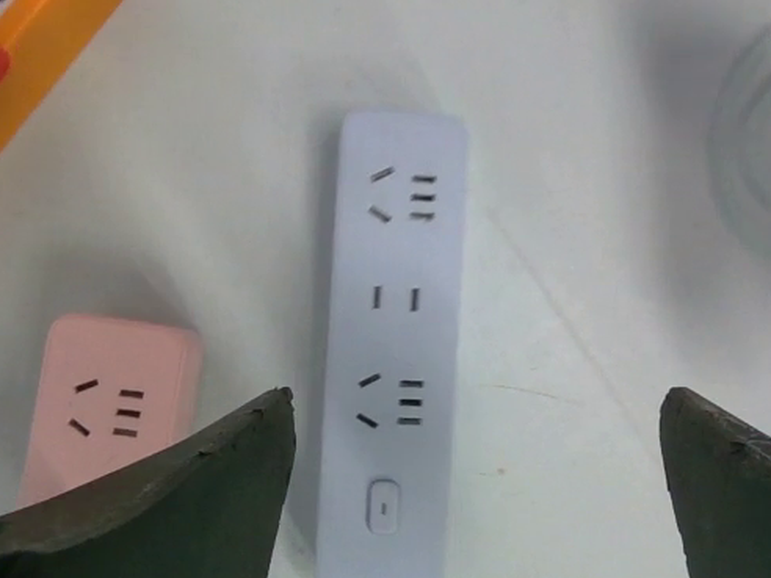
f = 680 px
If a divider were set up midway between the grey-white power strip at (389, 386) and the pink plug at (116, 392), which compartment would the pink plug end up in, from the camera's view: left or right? left
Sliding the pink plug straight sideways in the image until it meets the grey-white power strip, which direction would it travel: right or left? right
